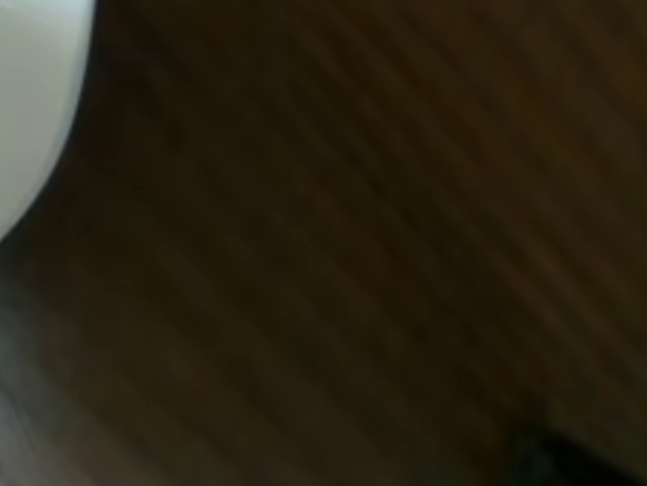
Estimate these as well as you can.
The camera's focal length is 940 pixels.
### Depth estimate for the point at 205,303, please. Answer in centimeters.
Maybe 9.2 centimeters.

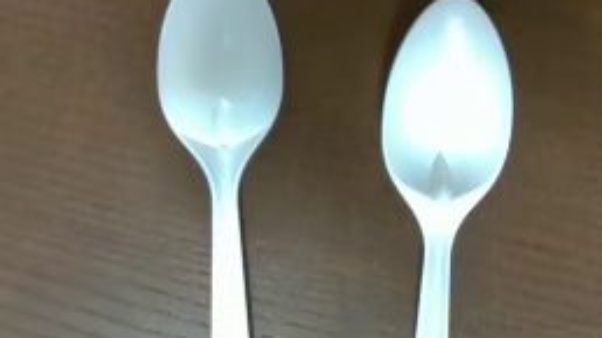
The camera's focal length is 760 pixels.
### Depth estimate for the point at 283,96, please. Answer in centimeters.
Maybe 23.2 centimeters.

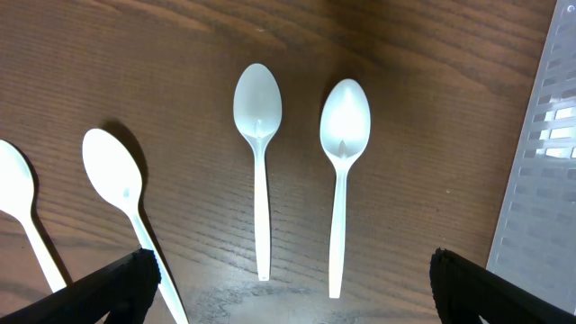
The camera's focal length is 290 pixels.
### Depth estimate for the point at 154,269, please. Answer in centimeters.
Maybe 9.7 centimeters.

